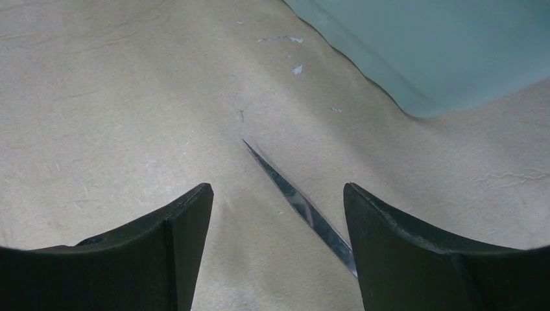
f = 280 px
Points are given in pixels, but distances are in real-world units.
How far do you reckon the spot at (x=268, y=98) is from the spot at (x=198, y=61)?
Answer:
5.5 cm
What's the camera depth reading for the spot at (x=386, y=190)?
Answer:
17.1 cm
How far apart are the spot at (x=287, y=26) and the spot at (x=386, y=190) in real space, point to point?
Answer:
12.7 cm
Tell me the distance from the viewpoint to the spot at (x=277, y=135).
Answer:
17.9 cm
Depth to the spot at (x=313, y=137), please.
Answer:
17.8 cm
